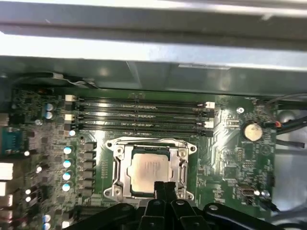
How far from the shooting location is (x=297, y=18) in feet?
0.215

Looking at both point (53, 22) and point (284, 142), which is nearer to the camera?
point (53, 22)

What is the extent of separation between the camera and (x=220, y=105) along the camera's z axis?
21.6cm

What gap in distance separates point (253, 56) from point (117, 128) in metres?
0.169

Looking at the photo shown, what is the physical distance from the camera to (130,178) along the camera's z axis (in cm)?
21.0

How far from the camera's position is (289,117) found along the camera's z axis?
231 millimetres

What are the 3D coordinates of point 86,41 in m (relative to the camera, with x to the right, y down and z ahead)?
(-0.023, -0.027, 0.066)

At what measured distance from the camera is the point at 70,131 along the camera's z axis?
7.84 inches

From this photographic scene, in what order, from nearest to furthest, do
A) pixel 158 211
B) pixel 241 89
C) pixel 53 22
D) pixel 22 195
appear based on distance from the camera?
pixel 53 22, pixel 158 211, pixel 241 89, pixel 22 195

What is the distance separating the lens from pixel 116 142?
0.694 feet

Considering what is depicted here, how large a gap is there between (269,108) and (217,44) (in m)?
0.187

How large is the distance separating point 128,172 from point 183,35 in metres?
0.174

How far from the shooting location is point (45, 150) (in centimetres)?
21.5

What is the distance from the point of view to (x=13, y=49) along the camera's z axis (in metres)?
0.066

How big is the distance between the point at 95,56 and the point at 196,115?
0.162 m

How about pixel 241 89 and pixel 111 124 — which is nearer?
pixel 241 89

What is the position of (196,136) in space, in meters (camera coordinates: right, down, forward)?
(0.051, 0.022, 0.216)

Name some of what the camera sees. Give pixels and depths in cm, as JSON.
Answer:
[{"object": "cpu cover", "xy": [121, 165], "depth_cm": 21.0}, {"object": "coin battery", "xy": [252, 130], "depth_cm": 21.1}]
